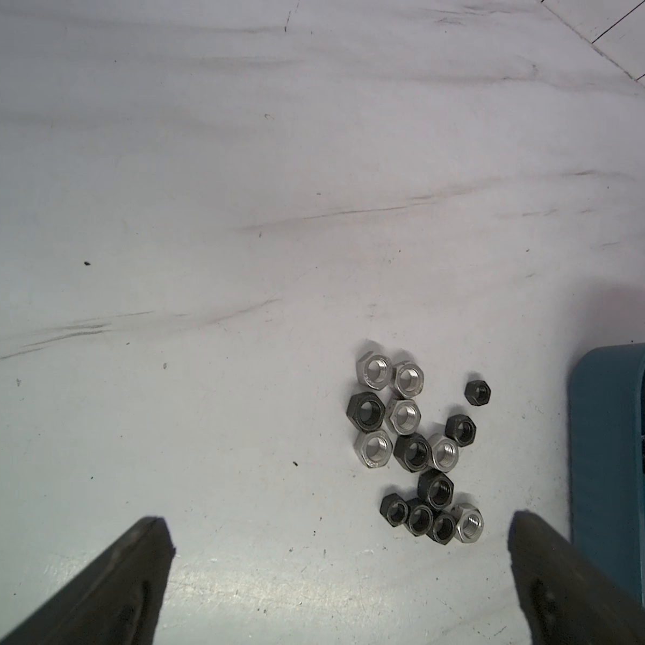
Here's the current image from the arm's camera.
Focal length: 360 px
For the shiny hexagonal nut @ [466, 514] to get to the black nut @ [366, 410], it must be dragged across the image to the left.
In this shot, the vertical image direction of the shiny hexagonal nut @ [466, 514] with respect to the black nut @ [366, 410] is down.
